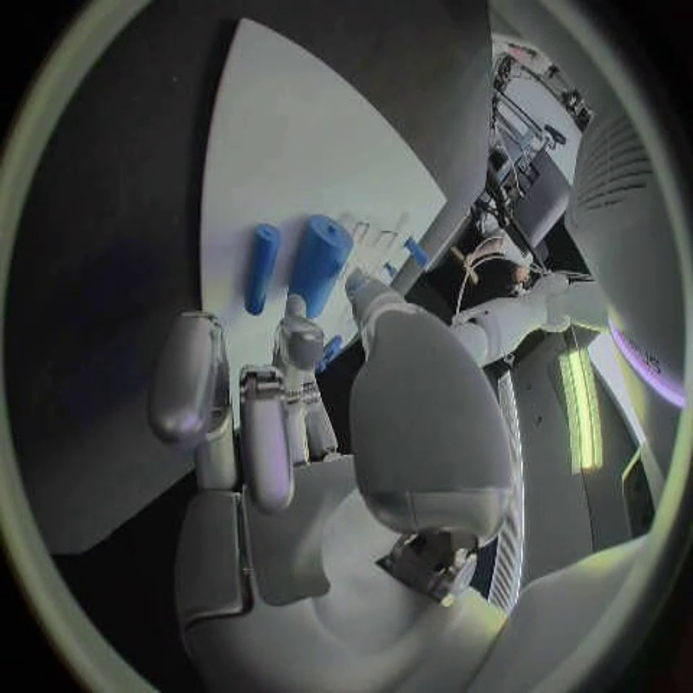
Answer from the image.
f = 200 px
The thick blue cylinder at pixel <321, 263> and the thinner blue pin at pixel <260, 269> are 4 centimetres apart.
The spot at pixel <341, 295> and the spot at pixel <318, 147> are 17 centimetres apart.
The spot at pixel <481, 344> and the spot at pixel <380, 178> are 35 centimetres apart.
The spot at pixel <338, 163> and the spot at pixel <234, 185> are 7 centimetres apart.
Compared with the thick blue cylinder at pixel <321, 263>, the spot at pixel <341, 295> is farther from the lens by 13 centimetres.
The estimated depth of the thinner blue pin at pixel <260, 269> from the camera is 10 centimetres.
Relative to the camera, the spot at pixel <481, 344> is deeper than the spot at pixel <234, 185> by 27 centimetres.
